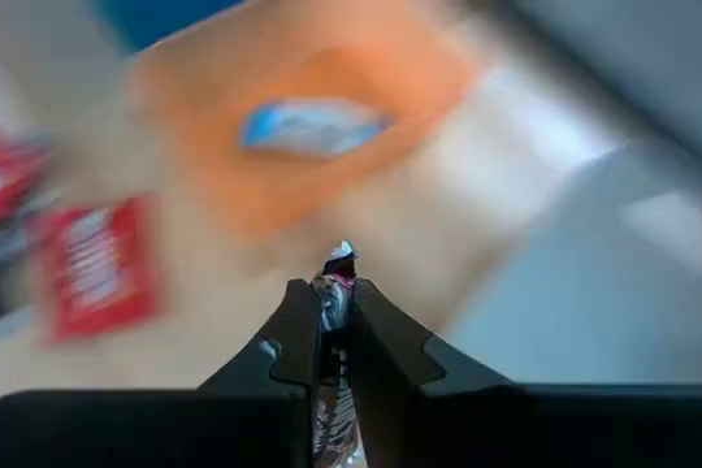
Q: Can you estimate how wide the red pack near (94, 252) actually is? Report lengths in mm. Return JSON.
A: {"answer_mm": 66}
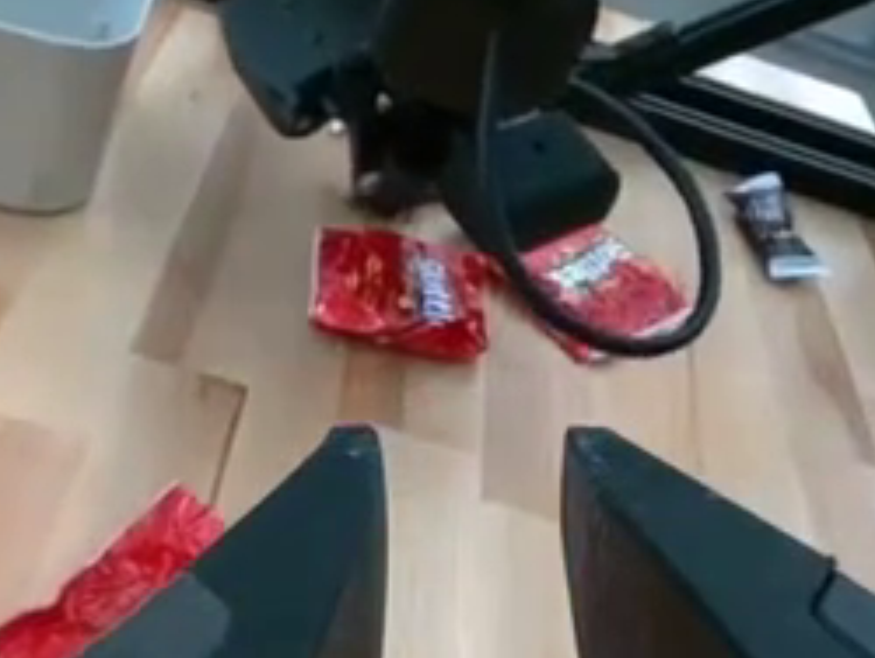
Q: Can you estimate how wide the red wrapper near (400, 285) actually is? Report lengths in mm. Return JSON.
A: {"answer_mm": 69}
